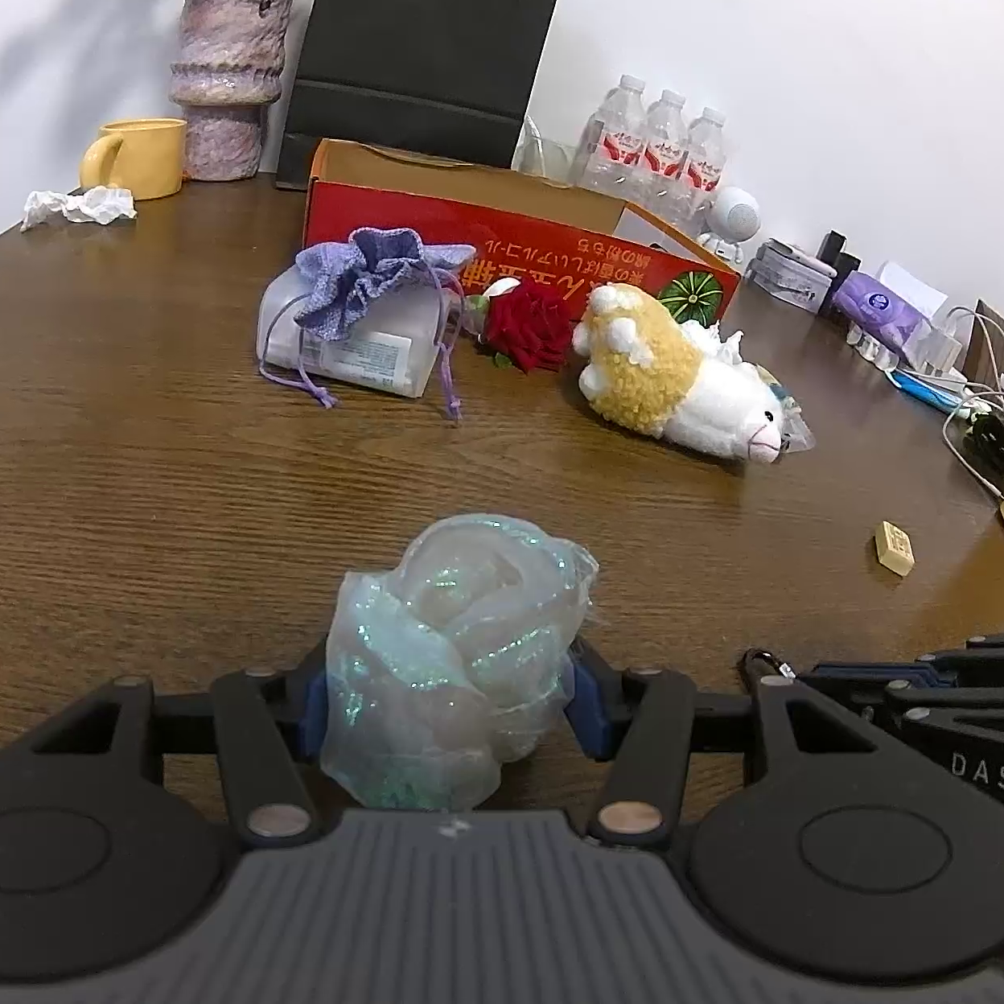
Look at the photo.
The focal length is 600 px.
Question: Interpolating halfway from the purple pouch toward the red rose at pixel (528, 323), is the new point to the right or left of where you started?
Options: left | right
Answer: left

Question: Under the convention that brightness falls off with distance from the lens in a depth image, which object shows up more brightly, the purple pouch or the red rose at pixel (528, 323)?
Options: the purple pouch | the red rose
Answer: the red rose

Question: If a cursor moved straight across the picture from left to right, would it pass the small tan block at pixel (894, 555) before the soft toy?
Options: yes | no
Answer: no

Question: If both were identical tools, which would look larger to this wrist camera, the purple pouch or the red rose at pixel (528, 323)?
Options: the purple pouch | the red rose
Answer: the red rose

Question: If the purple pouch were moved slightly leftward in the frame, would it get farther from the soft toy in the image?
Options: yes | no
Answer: no

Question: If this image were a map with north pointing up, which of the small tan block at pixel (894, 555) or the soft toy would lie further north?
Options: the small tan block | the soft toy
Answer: the soft toy

